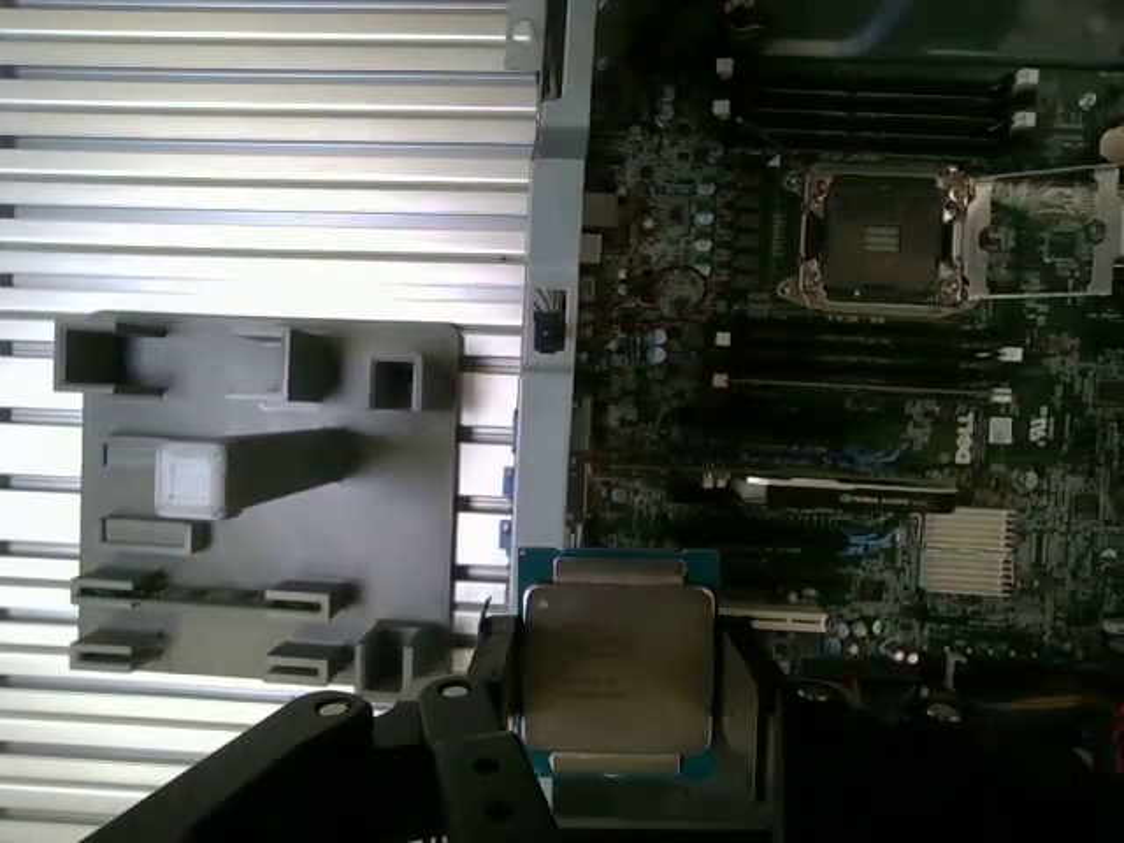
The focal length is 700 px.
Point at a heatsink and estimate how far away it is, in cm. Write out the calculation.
Position in the image: (966, 543)
Opposite edges: (922, 552), (1014, 552)
Span in the image = 1014 − 922 = 92 px
Actual span ≈ 4.7 cm
Depth = focal length × actual span ÷ span in the image = 700 × 4.7 ÷ 92 = 35.8 cm
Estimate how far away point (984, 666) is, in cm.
35.9
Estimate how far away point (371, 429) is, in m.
0.389
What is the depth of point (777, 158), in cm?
35.6
